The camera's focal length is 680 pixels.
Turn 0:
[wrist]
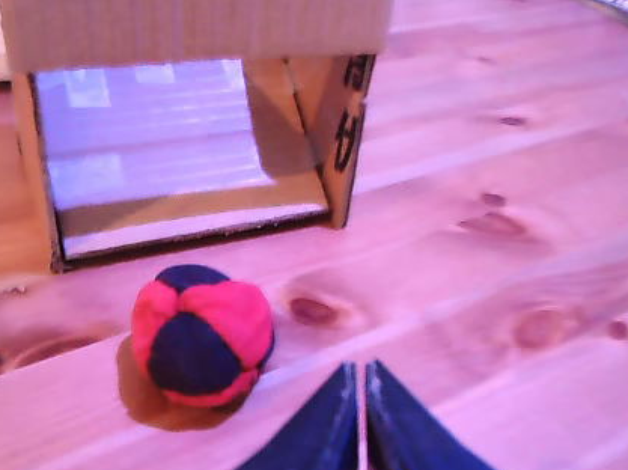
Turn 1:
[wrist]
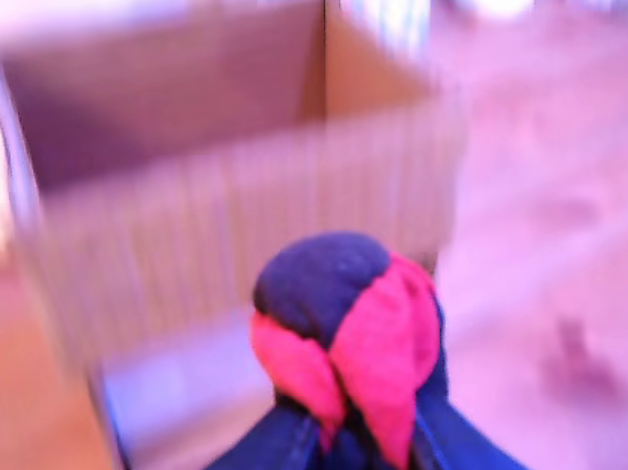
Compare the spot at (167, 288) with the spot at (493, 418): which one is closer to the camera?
spot at (167, 288)
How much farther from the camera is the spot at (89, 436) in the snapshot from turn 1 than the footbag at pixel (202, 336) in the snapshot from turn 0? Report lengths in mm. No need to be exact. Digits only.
123
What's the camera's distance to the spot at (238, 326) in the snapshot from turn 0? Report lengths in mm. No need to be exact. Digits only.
242
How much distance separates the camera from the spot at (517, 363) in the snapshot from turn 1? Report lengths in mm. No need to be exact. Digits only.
388
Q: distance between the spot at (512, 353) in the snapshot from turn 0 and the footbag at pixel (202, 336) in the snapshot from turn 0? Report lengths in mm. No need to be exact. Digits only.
141
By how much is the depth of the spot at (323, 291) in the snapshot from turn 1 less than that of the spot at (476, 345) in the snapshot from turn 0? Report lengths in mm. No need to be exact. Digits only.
197
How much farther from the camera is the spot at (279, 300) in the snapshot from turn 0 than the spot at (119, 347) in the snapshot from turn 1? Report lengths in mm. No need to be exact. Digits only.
72
